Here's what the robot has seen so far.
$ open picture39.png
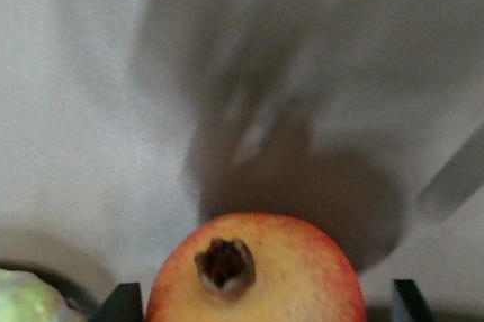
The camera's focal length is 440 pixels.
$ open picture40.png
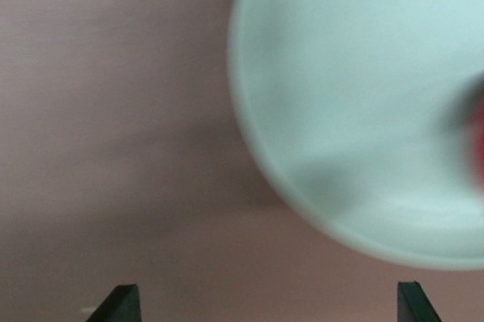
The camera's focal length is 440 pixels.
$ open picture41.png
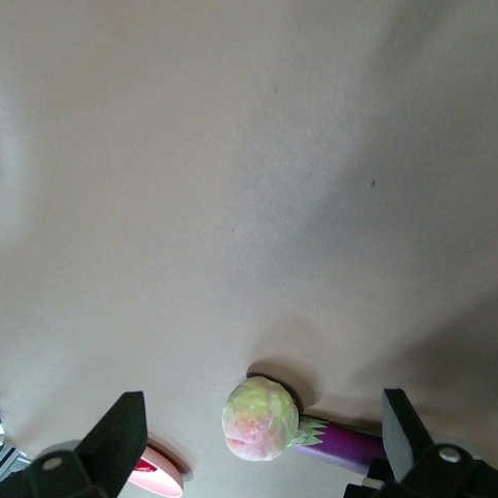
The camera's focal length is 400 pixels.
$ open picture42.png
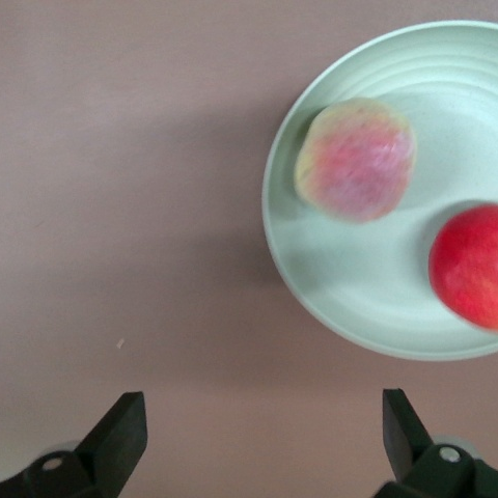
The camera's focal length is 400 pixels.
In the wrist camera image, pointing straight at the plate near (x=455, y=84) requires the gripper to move up.
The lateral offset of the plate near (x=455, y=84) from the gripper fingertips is 11.6 centimeters right.
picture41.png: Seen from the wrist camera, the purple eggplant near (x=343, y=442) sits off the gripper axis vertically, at 16.0 centimeters down.
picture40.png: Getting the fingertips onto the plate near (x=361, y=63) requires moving 4.4 centimeters right, 8.7 centimeters up and 7.0 centimeters forward.
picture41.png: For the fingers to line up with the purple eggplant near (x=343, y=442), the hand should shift 6.5 centimeters right.
